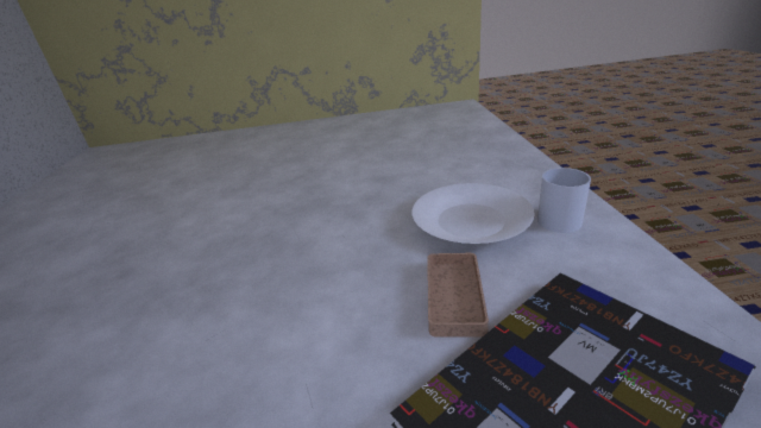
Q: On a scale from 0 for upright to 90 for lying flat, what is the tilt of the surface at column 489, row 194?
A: Roughly 64°
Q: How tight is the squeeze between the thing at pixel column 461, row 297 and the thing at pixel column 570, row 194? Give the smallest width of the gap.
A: Roughly 11 cm
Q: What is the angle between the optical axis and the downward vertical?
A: Roughly 60°
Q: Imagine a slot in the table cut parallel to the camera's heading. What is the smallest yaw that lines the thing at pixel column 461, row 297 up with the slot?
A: Roughly 8°
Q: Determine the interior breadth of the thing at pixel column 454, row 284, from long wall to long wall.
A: Roughly 5 cm
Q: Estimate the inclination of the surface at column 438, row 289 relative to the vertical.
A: Roughly 90°
